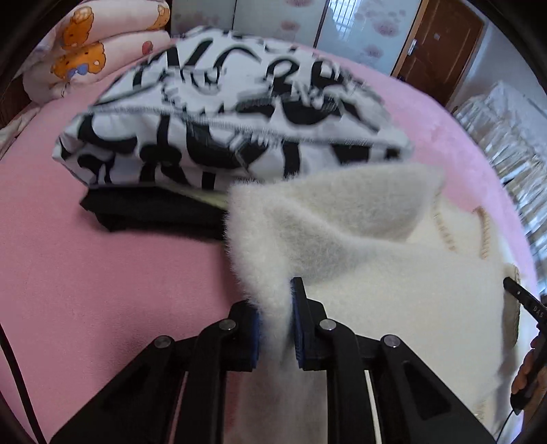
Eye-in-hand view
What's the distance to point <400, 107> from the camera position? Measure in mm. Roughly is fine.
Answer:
455
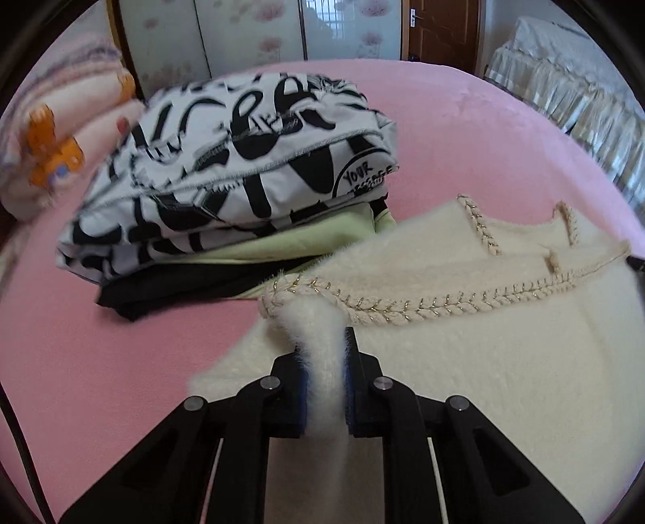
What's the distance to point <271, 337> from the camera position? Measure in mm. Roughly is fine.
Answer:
145
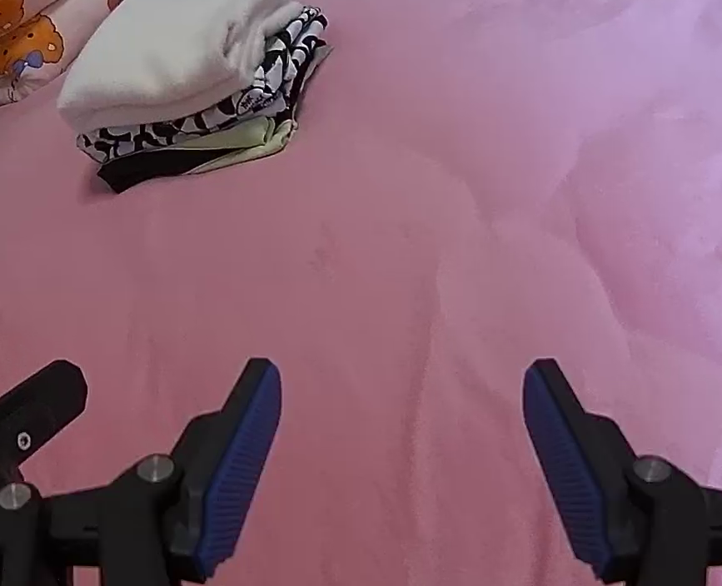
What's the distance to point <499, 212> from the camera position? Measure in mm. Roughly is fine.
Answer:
442
